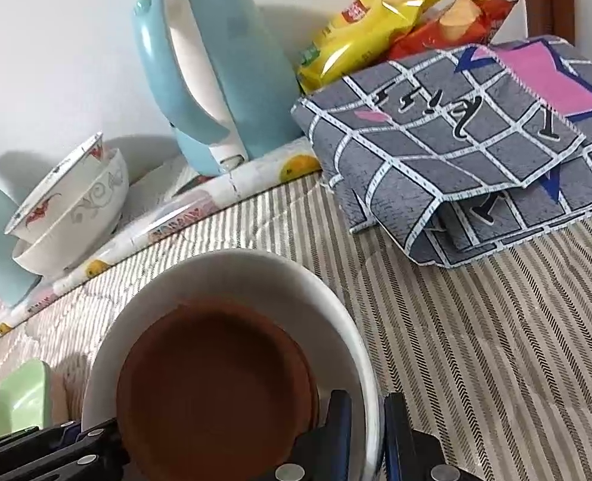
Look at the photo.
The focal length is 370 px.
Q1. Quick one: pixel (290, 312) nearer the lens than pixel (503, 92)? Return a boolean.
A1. true

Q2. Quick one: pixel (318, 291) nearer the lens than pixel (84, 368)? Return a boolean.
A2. true

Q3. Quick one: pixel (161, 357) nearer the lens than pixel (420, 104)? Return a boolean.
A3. true

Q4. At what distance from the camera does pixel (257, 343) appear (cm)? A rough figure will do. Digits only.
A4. 13

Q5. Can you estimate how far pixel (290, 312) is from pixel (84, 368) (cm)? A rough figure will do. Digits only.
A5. 27

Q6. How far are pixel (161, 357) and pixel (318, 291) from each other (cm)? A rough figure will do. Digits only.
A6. 6

